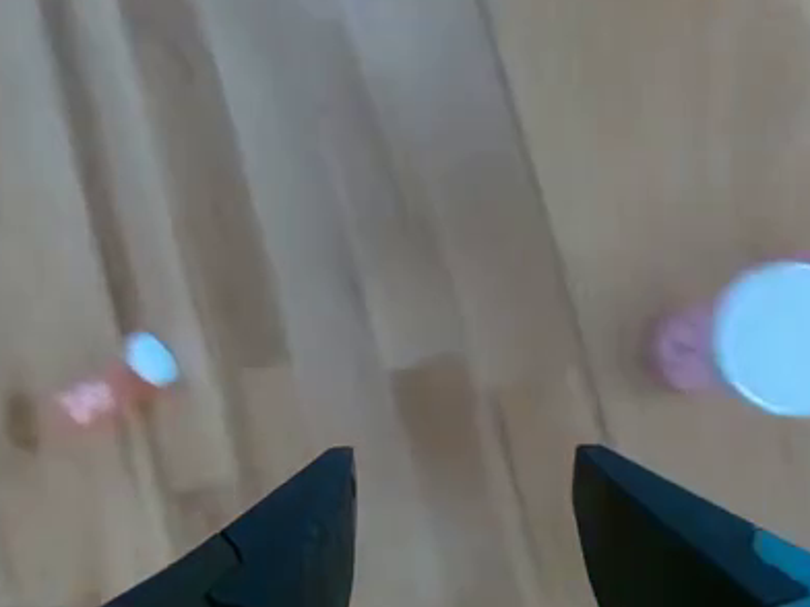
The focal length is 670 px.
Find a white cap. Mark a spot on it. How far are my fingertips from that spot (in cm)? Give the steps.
Where the fingertips would meet: pixel (477, 472), depth ≈ 10.9 cm
White cap: pixel (796, 339), depth ≈ 17.3 cm
Forward = object depth − fingertip depth = 17.3 − 10.9 = 6.4 cm
Right of the fingertips ≈ 8.9 cm
Down from the fingertips ≈ -2.3 cm
Distance = √(forward² + right² + down²) = √(6.4² + 8.9² + (-2.3)²) = 11.2 cm
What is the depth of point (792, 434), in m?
0.31
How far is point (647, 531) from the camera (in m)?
0.08
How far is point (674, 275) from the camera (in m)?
0.32
